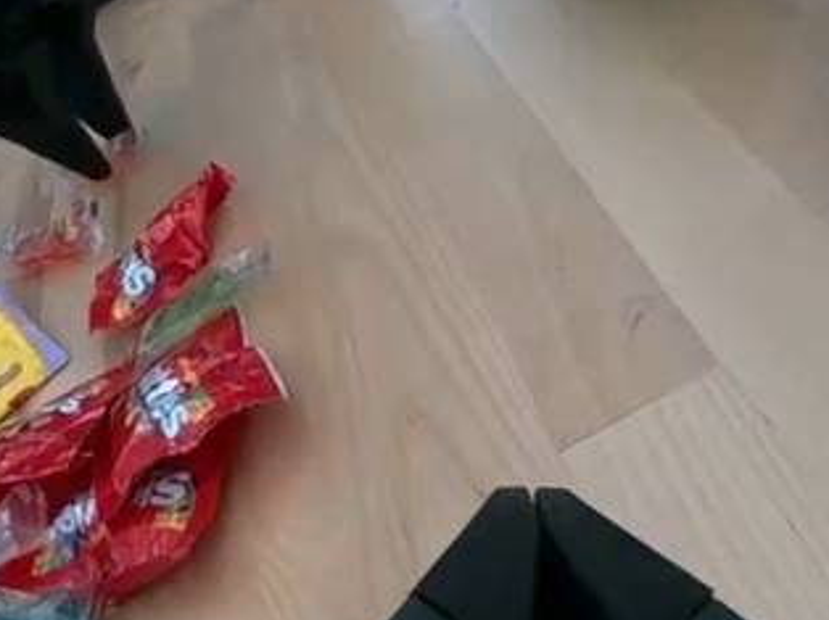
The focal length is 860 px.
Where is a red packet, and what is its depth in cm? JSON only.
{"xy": [146, 278], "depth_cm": 35.4}
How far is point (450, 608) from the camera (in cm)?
7.1
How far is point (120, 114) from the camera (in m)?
0.467
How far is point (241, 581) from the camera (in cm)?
24.6
